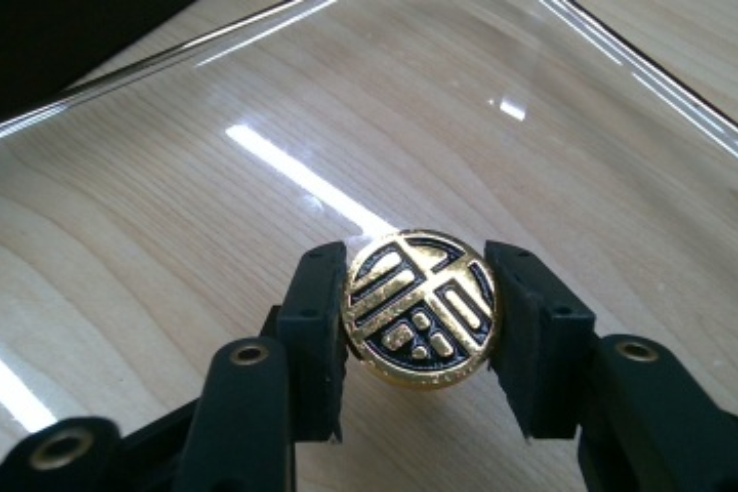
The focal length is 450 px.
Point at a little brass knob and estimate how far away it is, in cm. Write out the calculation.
Location: (421, 320)
Endpoints: (420, 230), (420, 388)
Span in pixels = 388 − 230 = 158 px
Physical span ≈ 3.3 cm
Distance = focal length × physical span / span in pixels = 450 × 3.3 / 158 = 9.4 cm
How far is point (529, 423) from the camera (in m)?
0.077
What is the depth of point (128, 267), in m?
0.138
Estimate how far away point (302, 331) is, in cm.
7.1
